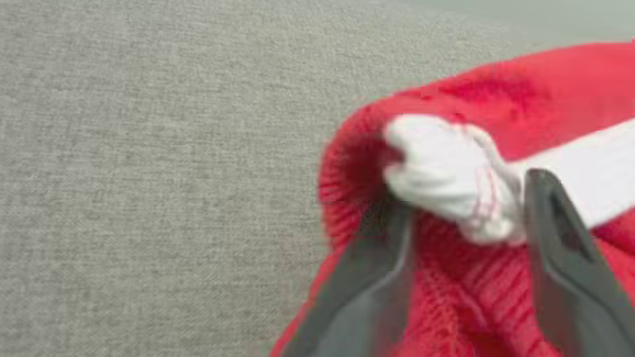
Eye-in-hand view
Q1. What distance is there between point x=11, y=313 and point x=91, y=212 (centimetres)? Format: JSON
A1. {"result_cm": 3.2}

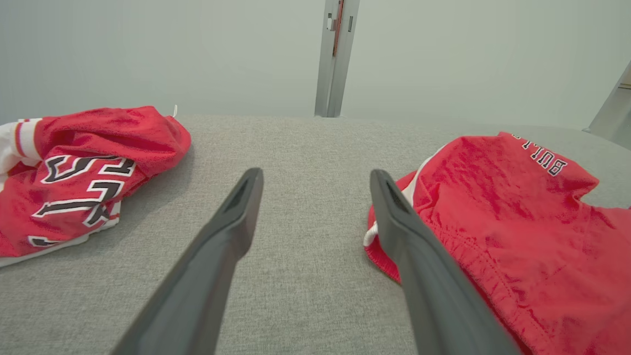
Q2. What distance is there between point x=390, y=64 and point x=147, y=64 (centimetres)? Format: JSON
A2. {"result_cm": 61.3}

